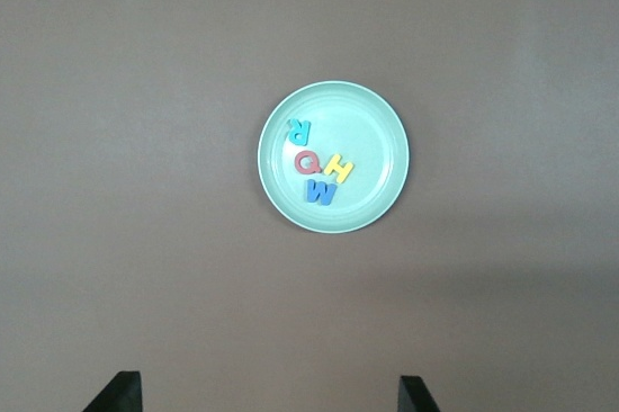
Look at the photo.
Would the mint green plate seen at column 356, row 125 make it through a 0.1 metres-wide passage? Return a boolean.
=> false
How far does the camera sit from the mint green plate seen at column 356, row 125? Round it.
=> Approximately 59 centimetres.
